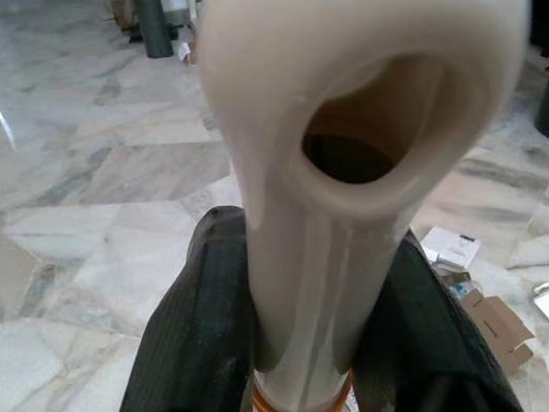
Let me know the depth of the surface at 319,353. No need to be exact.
That's 7 centimetres.
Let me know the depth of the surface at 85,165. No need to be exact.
That's 134 centimetres.
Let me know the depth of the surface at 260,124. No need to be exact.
That's 6 centimetres.
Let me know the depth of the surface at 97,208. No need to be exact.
That's 119 centimetres.
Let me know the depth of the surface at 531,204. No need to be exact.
That's 115 centimetres.
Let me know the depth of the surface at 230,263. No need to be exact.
That's 7 centimetres.
